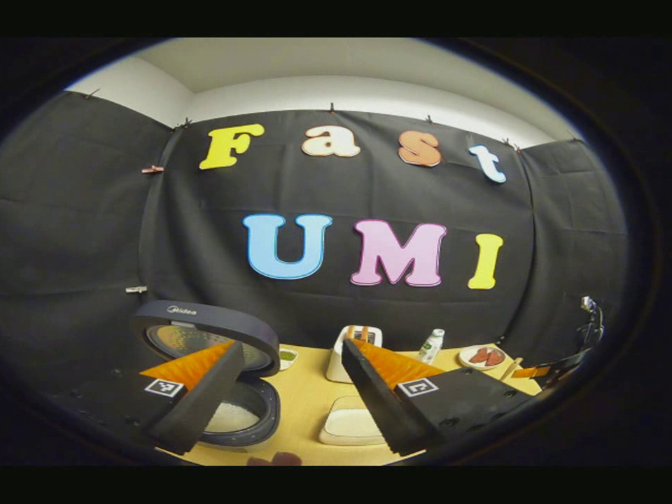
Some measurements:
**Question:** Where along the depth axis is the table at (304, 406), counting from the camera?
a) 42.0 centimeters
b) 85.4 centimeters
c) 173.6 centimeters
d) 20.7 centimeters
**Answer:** a

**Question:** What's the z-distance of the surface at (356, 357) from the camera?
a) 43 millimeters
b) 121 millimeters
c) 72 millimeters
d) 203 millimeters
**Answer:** b

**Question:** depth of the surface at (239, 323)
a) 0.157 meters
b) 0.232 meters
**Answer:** b

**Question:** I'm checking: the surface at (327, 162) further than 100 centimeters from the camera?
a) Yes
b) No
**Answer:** b

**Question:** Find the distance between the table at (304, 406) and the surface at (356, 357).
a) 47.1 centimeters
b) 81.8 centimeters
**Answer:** a

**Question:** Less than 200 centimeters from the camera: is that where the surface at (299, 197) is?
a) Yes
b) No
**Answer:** a

